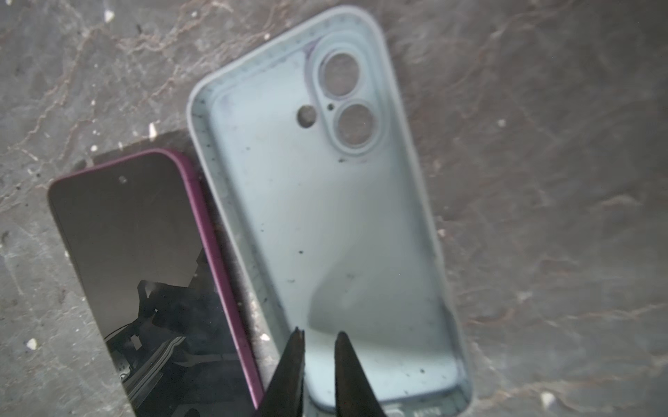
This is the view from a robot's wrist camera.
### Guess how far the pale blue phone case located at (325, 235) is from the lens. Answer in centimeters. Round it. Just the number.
10

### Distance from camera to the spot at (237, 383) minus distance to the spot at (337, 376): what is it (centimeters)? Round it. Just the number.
4

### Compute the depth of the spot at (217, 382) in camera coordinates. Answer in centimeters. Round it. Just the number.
11

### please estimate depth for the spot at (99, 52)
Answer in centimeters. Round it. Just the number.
10

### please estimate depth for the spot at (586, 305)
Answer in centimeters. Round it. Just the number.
9

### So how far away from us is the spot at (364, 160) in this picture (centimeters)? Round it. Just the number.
9

